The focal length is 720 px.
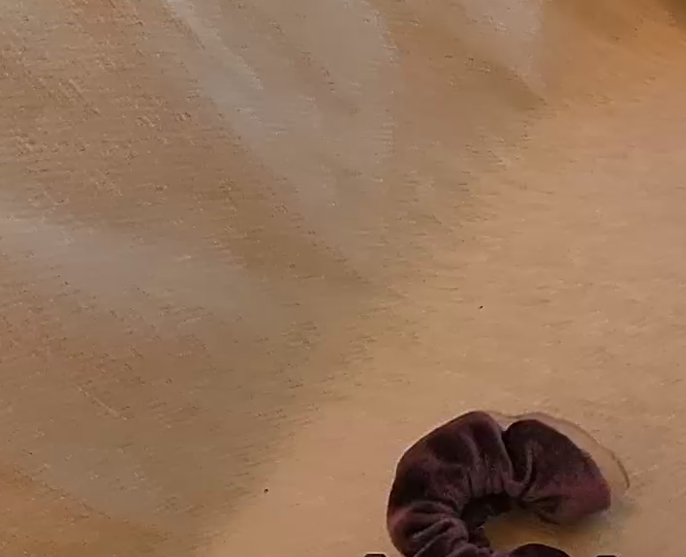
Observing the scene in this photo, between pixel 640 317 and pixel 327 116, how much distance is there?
0.472 ft

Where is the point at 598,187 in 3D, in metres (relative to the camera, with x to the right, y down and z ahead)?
(0.116, -0.045, 0.320)

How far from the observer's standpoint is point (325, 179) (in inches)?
11.32

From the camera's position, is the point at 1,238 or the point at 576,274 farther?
the point at 576,274

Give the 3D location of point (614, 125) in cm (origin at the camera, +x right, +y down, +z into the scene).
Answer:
(13.7, -8.4, 35.5)

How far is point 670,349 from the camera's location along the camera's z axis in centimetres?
23.5

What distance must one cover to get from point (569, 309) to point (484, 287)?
4.1cm

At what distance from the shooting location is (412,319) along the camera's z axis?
304mm

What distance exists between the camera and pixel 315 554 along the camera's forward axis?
237 mm

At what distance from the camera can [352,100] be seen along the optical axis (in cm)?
29.0

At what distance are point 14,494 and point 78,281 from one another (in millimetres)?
68

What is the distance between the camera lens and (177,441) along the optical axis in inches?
9.84

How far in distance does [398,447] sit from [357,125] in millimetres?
130

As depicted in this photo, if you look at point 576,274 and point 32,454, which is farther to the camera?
point 576,274

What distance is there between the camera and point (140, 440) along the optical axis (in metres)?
0.238

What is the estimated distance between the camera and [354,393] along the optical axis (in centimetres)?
28.7

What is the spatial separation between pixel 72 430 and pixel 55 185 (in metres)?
0.076

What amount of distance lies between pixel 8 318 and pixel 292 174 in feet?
0.396

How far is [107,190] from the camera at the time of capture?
22.5 cm

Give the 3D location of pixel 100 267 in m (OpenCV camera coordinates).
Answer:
(-0.079, -0.006, 0.225)

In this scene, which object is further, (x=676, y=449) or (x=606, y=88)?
(x=606, y=88)
